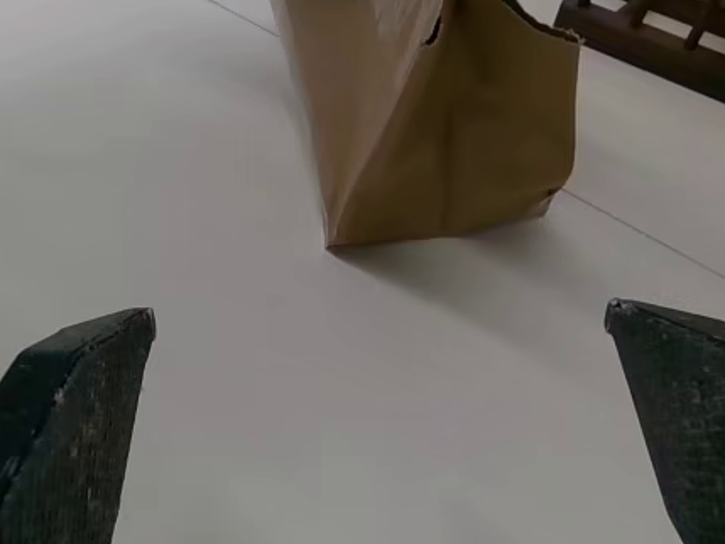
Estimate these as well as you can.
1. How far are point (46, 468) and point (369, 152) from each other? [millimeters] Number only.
190
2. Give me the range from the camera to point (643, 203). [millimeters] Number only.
337
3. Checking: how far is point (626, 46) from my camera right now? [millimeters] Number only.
444
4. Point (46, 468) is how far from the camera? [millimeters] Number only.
64
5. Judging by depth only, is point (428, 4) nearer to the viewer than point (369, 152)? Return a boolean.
True
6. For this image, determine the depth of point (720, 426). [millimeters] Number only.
79
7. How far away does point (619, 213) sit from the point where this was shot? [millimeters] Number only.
328
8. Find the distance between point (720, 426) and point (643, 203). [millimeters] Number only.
280
